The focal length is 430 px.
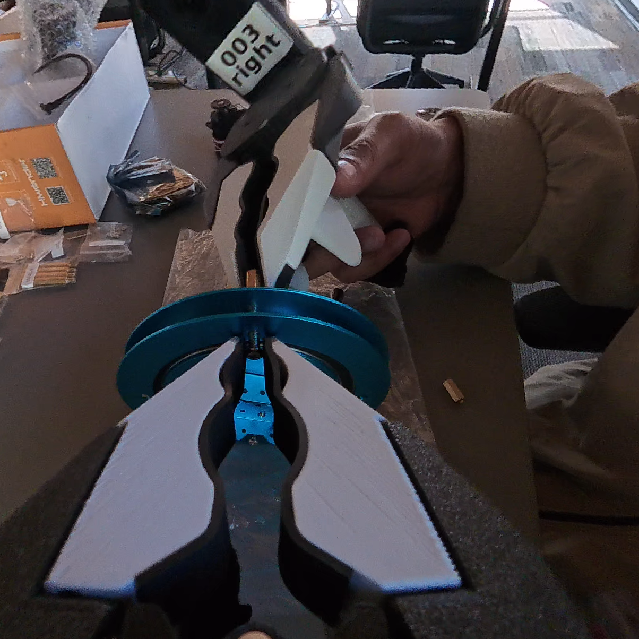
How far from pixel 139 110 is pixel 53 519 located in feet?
2.048

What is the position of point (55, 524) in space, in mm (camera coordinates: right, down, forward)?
(-44, 35, 62)

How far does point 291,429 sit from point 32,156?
14.82 inches

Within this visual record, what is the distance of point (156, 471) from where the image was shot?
7.5 cm

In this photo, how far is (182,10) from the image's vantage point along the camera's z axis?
0.222 metres

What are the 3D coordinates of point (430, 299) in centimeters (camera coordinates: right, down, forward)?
(7.6, -0.9, 32.8)

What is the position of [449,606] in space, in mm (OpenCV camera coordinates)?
(18, 42, 59)

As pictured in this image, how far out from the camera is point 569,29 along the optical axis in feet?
11.103

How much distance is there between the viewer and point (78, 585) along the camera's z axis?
0.175 ft

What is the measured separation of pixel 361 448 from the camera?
0.288 ft

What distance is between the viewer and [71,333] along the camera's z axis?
29.7 centimetres

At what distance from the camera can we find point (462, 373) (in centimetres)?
27.8

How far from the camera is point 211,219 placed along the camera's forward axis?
0.714 feet

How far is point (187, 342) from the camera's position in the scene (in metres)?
0.149

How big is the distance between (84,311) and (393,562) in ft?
1.052
